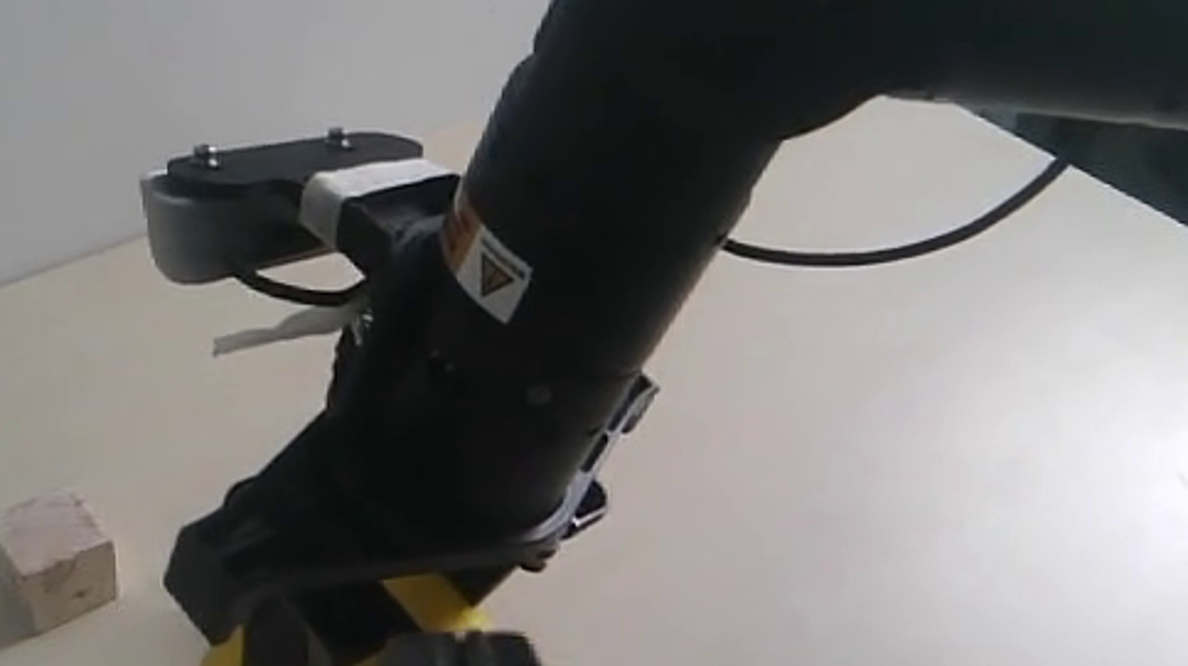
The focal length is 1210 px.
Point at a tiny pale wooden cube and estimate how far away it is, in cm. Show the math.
Pixel: (55, 554)
Edges: (30, 499), (80, 615)
Apparent span = √((80 − 30)² + (615 − 499)²) = 126 px
Physical span ≈ 5.4 cm
Distance = focal length × physical span / apparent span = 1210 × 5.4 / 126 = 51.9 cm
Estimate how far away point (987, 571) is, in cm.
60.9
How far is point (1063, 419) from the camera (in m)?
0.701
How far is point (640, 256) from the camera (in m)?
0.261
